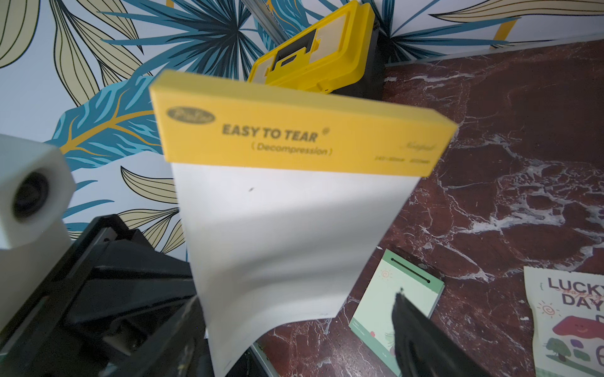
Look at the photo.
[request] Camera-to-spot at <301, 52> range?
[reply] 48.2cm or so.
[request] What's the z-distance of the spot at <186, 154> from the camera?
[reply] That's 6.3cm.
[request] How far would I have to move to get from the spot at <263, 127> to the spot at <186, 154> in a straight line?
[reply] That's roughly 2.5cm.
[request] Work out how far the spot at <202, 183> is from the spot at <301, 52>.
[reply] I get 50.1cm.
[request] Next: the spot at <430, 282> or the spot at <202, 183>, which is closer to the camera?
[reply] The spot at <202, 183>, I think.
